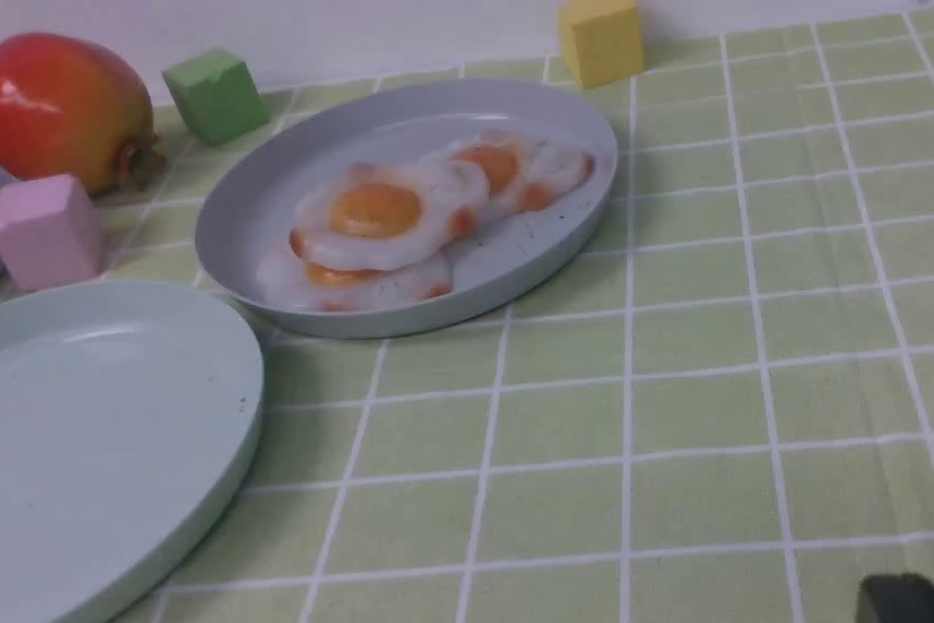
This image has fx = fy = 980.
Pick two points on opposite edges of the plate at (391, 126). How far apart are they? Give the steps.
Real size: about 18.4 cm
Edges: (206, 272), (617, 145)
Apparent size = sqrt((617 - 206)^2 + (272 - 145)^2) = 430 px
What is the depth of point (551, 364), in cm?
36.3
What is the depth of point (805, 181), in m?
0.424
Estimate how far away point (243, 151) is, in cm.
52.1
